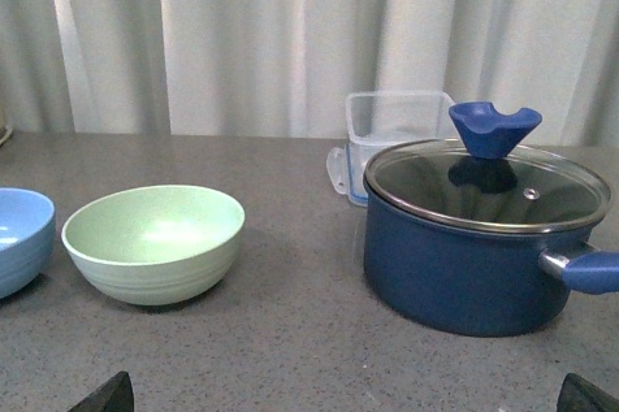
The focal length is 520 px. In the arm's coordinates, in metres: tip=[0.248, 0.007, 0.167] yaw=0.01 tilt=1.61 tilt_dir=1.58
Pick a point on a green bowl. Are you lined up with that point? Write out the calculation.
Green bowl: pixel (154, 239)
Where the gripper would land if lowered straight down: below the image
Gap right in the image ≈ -0.132 m
Gap up in the image ≈ 0.331 m
Image right, in the arm's axes = (cos(yaw), sin(yaw)) = (cos(0.01), sin(0.01)) = (1.000, 0.010)
Image up, in the arm's axes = (-sin(yaw), cos(yaw)) = (-0.010, 1.000)
Move = gap right × image right + gap up × image up = -0.132 × (1.000, 0.010) + 0.331 × (-0.010, 1.000) = (-0.135, 0.330) m
Target = tip + move = (0.248, 0.007) + (-0.135, 0.330) = (0.113, 0.337) m
Length of the move = √((-0.135)² + 0.330²) = 0.357 m
Lined up (within 0.02 m)? 0.357 ≥ 0.02, so no
